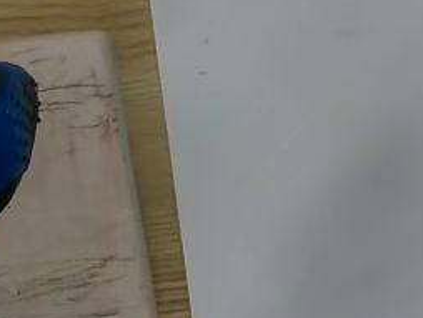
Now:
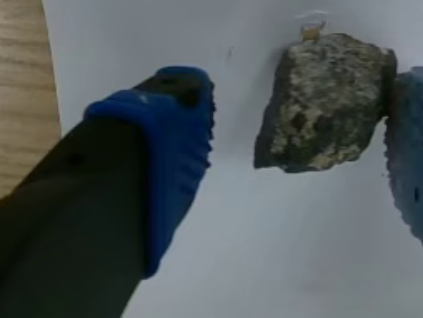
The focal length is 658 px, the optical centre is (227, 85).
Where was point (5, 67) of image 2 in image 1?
out of view
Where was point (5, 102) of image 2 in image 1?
out of view
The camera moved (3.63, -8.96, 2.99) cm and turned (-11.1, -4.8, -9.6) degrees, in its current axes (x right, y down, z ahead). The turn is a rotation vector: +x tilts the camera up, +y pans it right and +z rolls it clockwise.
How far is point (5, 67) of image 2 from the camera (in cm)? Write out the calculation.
Match in image 1: out of view, so can't triangulate
Depth ≈ 13.5 cm
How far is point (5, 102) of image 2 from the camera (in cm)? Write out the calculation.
Match in image 1: out of view, so can't triangulate
Depth ≈ 13.9 cm
